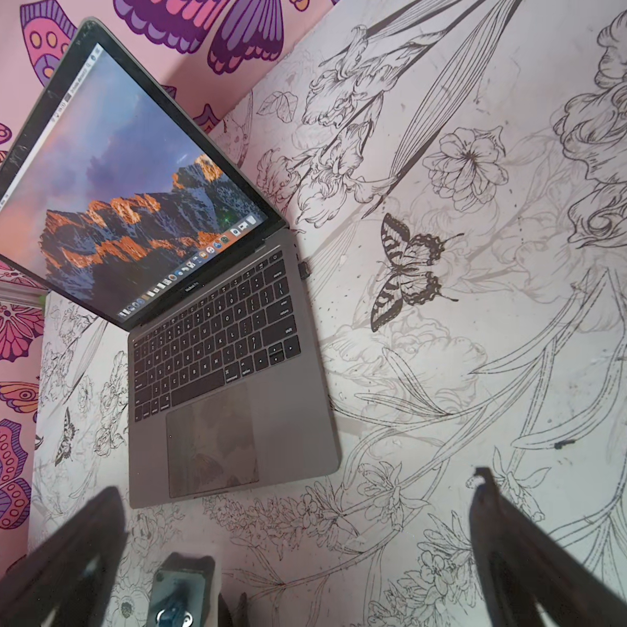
If we only count the gripper's forward direction, how far is the wireless mouse receiver at pixel (304, 267) from the fingertips? Round it. approximately 25 centimeters
